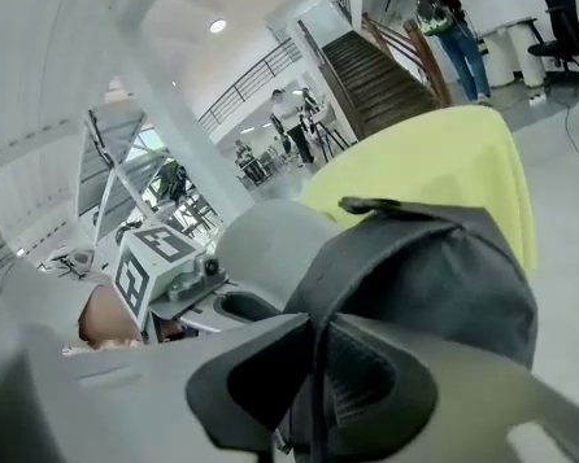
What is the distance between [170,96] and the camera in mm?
1255

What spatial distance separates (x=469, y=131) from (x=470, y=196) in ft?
0.599

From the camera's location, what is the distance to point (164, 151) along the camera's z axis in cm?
145.2

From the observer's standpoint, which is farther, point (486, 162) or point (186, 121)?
point (186, 121)

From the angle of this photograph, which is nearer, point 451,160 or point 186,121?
point 451,160

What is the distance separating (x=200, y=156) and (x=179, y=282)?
1.452 metres

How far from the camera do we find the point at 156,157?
4.959 ft

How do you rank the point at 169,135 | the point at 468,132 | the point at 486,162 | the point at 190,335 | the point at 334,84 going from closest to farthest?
the point at 190,335 < the point at 486,162 < the point at 468,132 < the point at 169,135 < the point at 334,84

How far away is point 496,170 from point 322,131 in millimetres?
3042

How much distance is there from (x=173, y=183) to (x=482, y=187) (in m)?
1.680

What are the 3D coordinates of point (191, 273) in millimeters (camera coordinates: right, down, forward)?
(-110, 47, 212)

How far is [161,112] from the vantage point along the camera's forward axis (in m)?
1.212

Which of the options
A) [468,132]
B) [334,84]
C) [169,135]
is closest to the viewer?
[468,132]

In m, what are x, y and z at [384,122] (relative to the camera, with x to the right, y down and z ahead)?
(1.475, -1.725, 2.581)

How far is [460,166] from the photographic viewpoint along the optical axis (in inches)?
8.66

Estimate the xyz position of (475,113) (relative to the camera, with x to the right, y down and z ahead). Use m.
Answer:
(0.459, -0.293, 0.307)

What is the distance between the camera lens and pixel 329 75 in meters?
2.383

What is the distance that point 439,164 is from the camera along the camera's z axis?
0.262 metres

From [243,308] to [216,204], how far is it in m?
1.475

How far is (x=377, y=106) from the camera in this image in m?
2.748

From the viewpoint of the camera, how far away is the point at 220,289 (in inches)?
8.78

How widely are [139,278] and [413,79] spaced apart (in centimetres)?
407.3

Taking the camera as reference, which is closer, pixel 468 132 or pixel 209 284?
pixel 209 284
